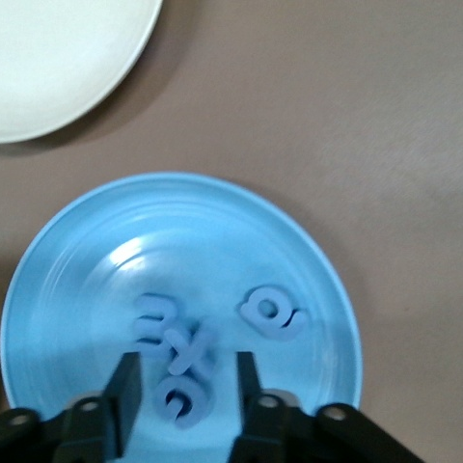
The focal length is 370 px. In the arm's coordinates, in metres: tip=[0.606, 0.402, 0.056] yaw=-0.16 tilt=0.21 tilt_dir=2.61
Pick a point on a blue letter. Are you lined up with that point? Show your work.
Blue letter: at (189, 349)
Going straight down, the gripper lands at: (207, 337)
Error right in the image ≈ -0.010 m
Error up in the image ≈ -0.007 m
Image right, in the arm's axes = (cos(yaw), sin(yaw)) = (cos(-0.16), sin(-0.16)) = (0.987, -0.159)
Image up, in the arm's axes = (-sin(yaw), cos(yaw)) = (0.159, 0.987)
Move = error right × image right + error up × image up = -0.010 × (0.987, -0.159) + (-0.007) × (0.159, 0.987) = (-0.011, -0.005) m
Goal = tip + move = (0.606, 0.402) + (-0.011, -0.005) = (0.595, 0.397) m
Distance to move = √((-0.011)² + (-0.005)²) = 0.012 m
Lined up (within 0.02 m)? 0.012 < 0.02, so yes
